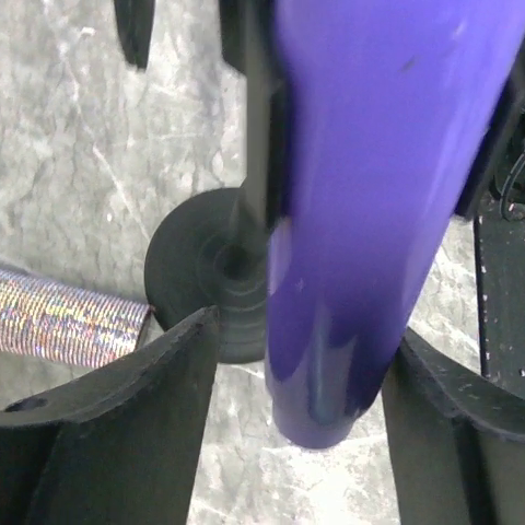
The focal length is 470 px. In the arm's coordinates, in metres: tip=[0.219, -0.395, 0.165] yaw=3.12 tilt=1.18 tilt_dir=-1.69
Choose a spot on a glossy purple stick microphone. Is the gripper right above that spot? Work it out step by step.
Glossy purple stick microphone: at (397, 65)
Going straight down, the gripper lands at: (297, 320)
Gap right in the image ≈ -0.007 m, after correcting for the viewing angle (in raw pixels, the point is right of the landing spot)
Gap up in the image ≈ 0.014 m
Image right, in the arm's axes = (cos(yaw), sin(yaw)) = (cos(3.12), sin(3.12)) = (-1.000, 0.022)
Image up, in the arm's axes = (-sin(yaw), cos(yaw)) = (-0.022, -1.000)
Move = gap right × image right + gap up × image up = -0.007 × (-1.000, 0.022) + 0.014 × (-0.022, -1.000) = (0.007, -0.014) m
Target = tip + move = (0.219, -0.395) + (0.007, -0.014) = (0.226, -0.409) m
Length of the move = √(0.007² + (-0.014)²) = 0.016 m
Lined up (within 0.02 m)? 0.016 < 0.02, so yes
